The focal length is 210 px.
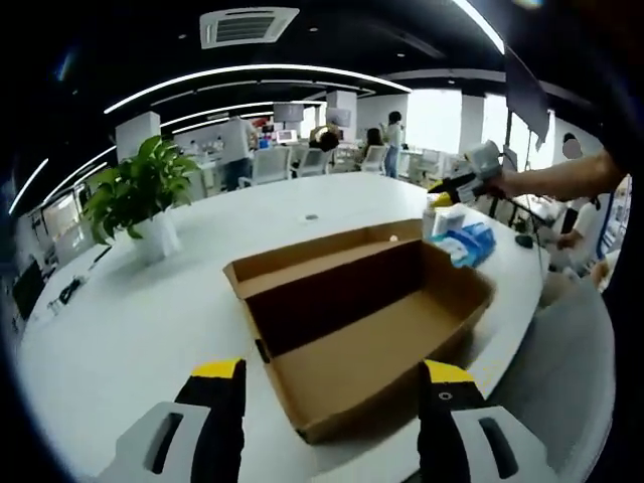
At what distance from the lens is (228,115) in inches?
191.45

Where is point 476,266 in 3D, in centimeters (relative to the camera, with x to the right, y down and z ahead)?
(34.3, 0.5, 42.7)

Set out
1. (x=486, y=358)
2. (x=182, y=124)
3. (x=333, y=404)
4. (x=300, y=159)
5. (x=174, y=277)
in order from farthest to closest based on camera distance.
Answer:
1. (x=182, y=124)
2. (x=300, y=159)
3. (x=174, y=277)
4. (x=486, y=358)
5. (x=333, y=404)

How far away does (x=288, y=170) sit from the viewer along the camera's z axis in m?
2.192

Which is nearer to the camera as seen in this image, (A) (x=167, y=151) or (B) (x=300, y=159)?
(A) (x=167, y=151)

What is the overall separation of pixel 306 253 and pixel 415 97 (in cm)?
570.1

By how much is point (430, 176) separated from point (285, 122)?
124.35 inches

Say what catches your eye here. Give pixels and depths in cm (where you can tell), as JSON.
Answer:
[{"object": "brown cardboard shoe box", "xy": [372, 332], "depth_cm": 28.9}, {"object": "packet", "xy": [471, 242], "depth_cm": 44.4}, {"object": "potted plant", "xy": [136, 196]}]

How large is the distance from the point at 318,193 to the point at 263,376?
0.754 m

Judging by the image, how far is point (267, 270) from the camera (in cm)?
37.6

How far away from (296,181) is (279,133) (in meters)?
2.482

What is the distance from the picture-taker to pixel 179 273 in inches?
15.85

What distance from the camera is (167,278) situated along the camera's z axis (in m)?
0.385

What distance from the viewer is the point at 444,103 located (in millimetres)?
3304

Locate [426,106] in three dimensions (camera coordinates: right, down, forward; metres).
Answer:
(2.220, -3.775, 3.688)

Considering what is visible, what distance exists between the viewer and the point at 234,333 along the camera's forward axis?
0.284m

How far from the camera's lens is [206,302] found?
0.334 m

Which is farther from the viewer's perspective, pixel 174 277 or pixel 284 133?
pixel 284 133
